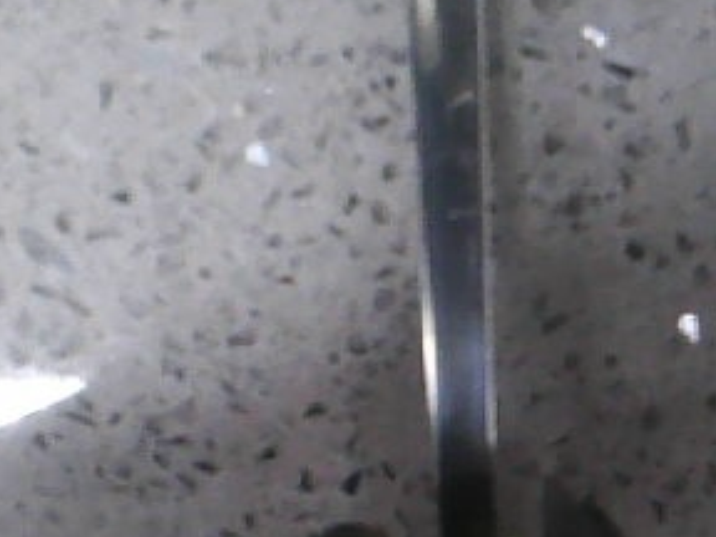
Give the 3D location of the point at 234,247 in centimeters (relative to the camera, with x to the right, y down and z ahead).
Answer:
(-1.3, -0.2, 13.0)

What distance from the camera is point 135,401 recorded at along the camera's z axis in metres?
0.13

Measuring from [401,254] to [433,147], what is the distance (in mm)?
12

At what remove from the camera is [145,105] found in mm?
127

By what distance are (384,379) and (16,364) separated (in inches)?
1.50

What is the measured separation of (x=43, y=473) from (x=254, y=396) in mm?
23

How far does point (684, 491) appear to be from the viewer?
13.6 centimetres

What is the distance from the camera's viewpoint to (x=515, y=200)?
0.428 feet

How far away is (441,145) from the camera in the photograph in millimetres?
129

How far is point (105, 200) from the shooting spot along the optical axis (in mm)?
128

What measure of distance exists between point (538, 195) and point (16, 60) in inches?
2.17

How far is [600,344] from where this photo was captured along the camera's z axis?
133 millimetres

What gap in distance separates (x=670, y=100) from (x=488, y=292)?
0.093ft

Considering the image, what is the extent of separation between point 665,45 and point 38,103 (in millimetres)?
65

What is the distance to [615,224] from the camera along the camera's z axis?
0.13 m

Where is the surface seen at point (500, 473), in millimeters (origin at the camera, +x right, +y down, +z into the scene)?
(16, 23, 134)

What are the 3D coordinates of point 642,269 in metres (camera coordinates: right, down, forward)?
(0.031, 0.000, 0.132)

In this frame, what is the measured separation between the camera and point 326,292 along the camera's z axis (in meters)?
0.13
